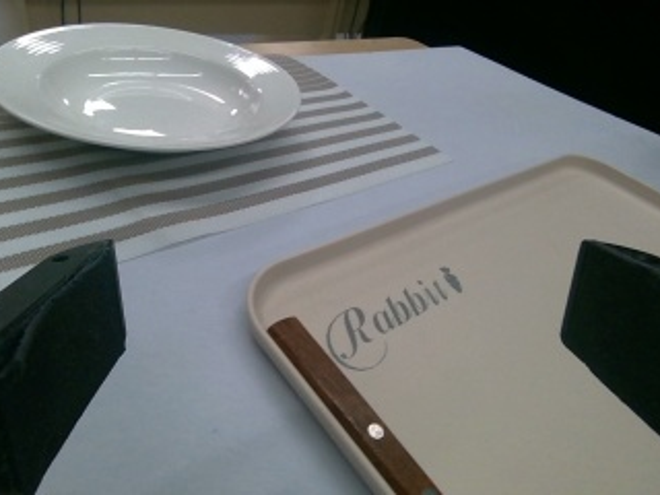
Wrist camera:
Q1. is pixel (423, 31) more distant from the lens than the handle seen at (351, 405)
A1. Yes.

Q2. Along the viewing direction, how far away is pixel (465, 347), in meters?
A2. About 0.227 meters.

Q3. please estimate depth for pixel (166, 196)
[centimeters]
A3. Its depth is about 26.4 centimeters.

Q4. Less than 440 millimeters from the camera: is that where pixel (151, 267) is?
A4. Yes.

